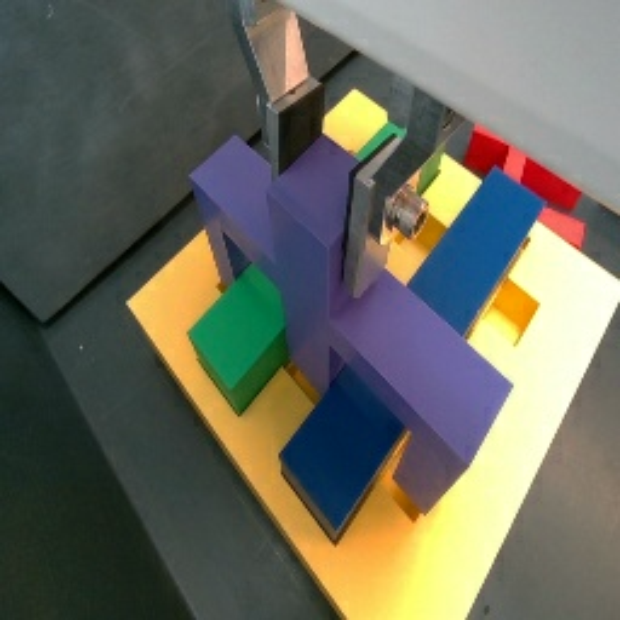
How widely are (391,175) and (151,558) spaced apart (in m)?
0.219

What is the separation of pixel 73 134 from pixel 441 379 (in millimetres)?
308

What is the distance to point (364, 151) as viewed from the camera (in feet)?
0.840

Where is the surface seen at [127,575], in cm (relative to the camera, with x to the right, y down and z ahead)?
(-9.5, 10.7, 20.4)

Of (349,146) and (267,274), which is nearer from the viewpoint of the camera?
(267,274)

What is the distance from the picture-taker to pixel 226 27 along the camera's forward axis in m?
0.352

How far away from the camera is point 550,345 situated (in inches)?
8.88

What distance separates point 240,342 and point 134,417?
121mm

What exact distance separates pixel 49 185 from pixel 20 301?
7.8 cm

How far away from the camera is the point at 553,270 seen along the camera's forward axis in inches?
9.72

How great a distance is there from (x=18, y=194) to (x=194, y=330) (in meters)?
0.189

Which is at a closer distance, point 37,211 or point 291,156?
point 291,156

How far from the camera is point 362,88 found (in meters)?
0.416

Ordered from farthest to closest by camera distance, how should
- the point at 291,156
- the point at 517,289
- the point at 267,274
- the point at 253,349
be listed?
the point at 517,289 → the point at 253,349 → the point at 267,274 → the point at 291,156

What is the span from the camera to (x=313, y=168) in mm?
138

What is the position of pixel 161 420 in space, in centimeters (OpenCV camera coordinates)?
(-10.1, 5.8, 27.0)

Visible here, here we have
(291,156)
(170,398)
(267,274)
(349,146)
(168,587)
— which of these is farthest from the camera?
(349,146)

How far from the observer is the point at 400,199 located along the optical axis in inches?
4.22

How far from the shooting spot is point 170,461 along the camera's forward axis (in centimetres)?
25.8

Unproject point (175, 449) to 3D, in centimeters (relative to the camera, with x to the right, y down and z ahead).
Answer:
(-8.8, 7.1, 26.1)

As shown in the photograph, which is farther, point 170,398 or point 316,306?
point 170,398

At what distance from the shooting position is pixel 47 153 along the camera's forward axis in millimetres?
290

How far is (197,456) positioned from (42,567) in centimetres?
10.3
